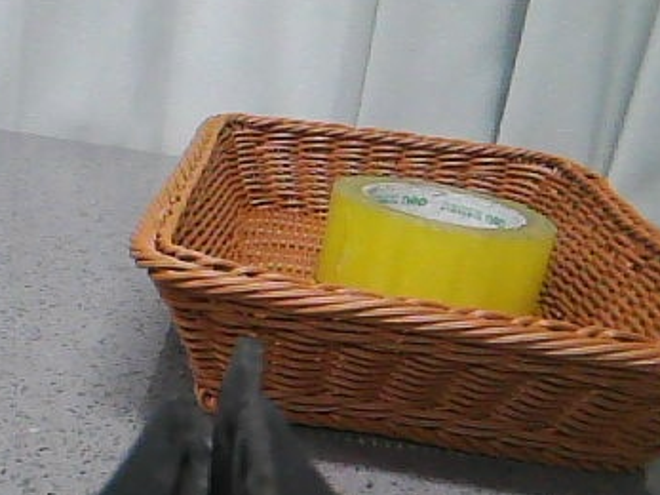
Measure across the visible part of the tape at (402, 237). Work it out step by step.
Real size ≈ 10.5 cm
Opposite edges: (328, 223), (546, 265)
Size in pixels = √((546 - 328)² + (265 - 223)²) = 222 px
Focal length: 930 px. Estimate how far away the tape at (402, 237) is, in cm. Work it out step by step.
Distance = focal length · real size / size in pixels = 930 · 10.5 / 222 = 44.0 cm
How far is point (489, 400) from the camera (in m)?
0.333
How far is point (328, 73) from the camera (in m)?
0.762
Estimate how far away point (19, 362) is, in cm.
38.2
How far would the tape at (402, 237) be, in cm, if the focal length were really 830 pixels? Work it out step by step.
Distance = focal length · real size / size in pixels = 830 · 10.5 / 222 = 39.3 cm
